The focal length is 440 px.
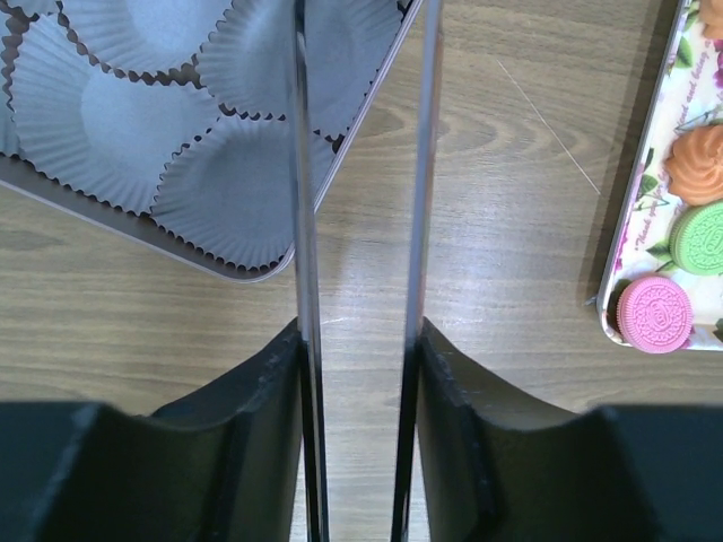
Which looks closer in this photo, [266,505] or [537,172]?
[266,505]

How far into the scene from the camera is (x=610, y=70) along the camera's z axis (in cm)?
22.4

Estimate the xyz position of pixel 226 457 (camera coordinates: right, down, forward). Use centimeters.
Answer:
(-2.0, 2.6, 6.2)

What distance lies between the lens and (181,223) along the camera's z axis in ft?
0.642

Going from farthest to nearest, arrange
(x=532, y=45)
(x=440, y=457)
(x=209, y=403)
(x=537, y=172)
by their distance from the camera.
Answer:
(x=537, y=172) → (x=532, y=45) → (x=440, y=457) → (x=209, y=403)

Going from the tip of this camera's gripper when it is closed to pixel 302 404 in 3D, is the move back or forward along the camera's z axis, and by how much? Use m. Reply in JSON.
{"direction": "back", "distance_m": 0.020}

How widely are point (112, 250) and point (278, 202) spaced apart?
0.307 feet

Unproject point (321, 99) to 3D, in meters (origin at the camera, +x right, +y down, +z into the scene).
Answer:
(-0.020, -0.079, 0.199)

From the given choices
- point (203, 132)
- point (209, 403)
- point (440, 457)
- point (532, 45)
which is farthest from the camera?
point (532, 45)

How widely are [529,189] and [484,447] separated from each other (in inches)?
8.01

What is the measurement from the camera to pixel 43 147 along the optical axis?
182mm

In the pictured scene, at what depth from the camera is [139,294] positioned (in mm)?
237

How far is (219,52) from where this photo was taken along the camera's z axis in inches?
7.11

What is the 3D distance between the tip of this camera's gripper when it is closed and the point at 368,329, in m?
0.109

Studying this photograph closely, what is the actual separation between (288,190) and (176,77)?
68mm

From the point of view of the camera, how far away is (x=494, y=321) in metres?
0.264

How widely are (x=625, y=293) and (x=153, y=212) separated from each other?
25.5 centimetres

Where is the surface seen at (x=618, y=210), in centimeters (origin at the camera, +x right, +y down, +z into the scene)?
(14.4, -3.6, 24.9)

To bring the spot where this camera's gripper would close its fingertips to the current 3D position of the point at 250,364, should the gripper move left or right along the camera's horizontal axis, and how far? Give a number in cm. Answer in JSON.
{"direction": "left", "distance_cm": 2.5}

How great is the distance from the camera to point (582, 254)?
25.6 cm

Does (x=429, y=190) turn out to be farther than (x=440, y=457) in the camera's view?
Yes

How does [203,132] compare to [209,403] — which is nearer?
[209,403]

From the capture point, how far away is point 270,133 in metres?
0.199

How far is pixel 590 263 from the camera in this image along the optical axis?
25.8cm

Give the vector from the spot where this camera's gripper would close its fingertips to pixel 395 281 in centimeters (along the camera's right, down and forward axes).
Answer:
(1.9, -1.4, 10.0)

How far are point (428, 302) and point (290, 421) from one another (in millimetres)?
155

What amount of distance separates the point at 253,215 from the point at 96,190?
67mm
